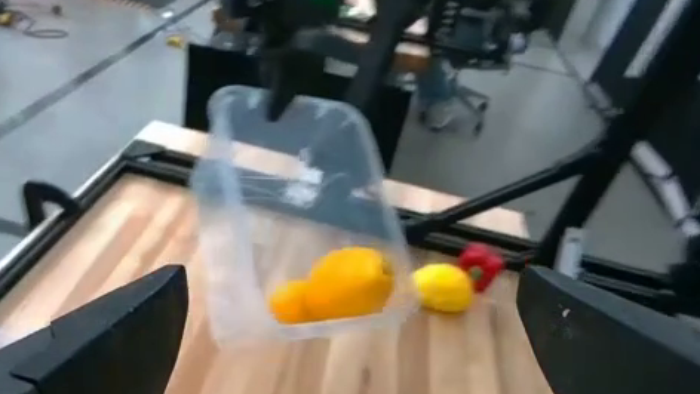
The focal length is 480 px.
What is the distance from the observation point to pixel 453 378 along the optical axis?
61.7 cm

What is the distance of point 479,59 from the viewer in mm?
1816

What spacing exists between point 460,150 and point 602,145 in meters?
2.346

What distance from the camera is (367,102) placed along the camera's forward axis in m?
0.692

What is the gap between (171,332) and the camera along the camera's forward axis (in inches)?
3.68

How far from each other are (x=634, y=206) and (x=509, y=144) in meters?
0.821

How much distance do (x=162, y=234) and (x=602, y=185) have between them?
2.128 ft

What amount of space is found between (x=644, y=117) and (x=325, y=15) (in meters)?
0.451

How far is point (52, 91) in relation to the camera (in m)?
2.664

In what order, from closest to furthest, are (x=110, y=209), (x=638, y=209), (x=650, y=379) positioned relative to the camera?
(x=650, y=379) < (x=110, y=209) < (x=638, y=209)

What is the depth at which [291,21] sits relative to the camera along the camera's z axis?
0.450m

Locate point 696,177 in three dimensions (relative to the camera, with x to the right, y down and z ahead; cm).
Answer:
(201.3, -11.4, 293.6)

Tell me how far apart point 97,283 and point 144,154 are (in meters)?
0.298

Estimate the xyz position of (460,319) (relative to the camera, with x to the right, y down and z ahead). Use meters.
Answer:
(0.158, 0.177, 0.701)

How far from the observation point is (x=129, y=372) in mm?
77

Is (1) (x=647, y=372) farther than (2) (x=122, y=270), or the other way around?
(2) (x=122, y=270)

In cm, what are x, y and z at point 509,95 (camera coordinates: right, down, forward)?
(126.3, -80.9, 394.8)

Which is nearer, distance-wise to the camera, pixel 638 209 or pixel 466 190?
pixel 466 190

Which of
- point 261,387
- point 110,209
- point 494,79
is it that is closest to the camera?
point 261,387

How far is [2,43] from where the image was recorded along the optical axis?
2.993m

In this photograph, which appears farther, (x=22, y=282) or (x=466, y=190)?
(x=466, y=190)

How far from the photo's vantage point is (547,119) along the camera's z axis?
12.152 feet

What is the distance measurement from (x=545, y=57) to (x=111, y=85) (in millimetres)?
4097
